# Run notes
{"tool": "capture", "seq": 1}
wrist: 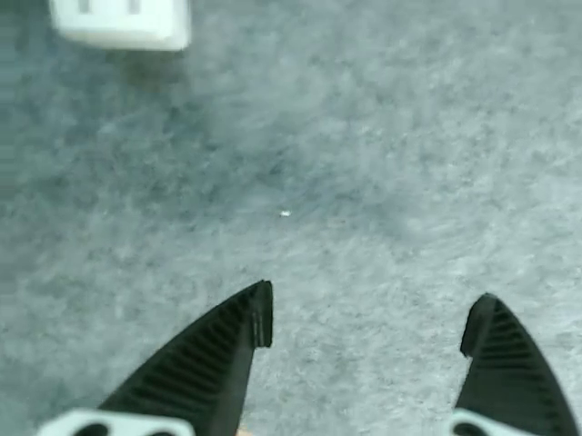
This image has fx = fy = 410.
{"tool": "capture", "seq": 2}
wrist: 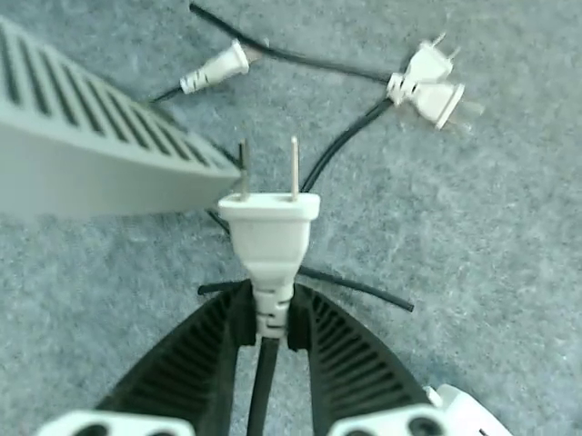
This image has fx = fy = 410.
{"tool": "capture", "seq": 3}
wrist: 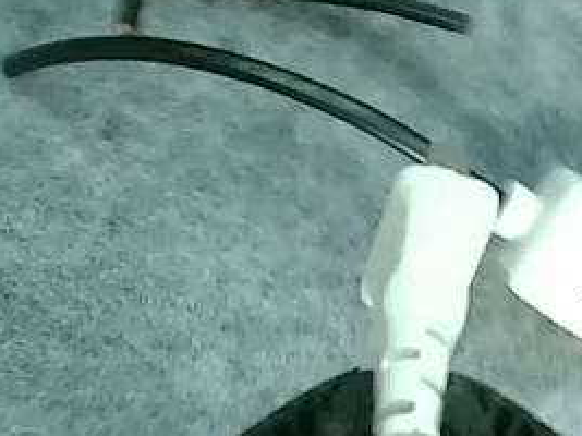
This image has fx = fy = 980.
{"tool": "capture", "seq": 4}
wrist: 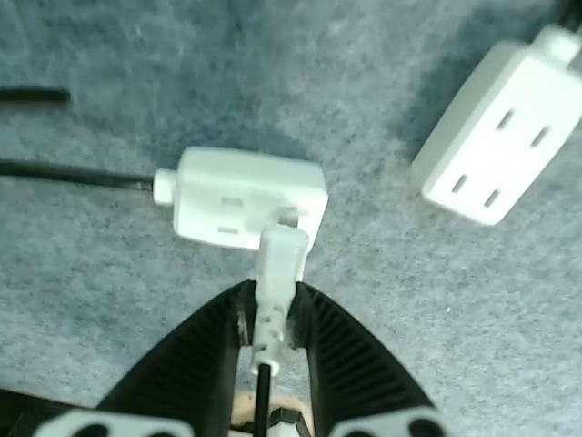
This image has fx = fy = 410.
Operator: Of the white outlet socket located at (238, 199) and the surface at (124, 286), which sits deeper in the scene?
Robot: The surface at (124, 286) is farther.
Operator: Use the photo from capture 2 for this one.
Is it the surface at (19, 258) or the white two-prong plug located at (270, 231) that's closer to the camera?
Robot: Going with the white two-prong plug located at (270, 231).
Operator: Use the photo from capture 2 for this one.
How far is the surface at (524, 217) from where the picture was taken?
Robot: Somewhere near 22.2 cm.
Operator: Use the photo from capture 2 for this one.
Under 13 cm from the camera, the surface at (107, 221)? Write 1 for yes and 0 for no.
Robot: 0
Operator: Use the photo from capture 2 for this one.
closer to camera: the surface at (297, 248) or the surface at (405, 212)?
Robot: The surface at (297, 248) is nearer.
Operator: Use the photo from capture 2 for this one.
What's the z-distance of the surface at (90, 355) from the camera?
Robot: About 19.2 cm from the camera.
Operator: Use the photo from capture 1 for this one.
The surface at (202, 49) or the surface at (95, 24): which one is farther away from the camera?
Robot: The surface at (202, 49) is further.
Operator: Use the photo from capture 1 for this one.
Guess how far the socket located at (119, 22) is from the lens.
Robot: 10.1 cm.
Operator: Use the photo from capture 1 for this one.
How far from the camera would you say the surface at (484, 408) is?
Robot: The surface at (484, 408) sits about 7.9 cm away.
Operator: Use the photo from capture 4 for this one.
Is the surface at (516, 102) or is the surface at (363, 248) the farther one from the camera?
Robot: I'd go with the surface at (363, 248).
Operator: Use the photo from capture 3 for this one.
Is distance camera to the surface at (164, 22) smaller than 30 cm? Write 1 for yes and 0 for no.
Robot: 1
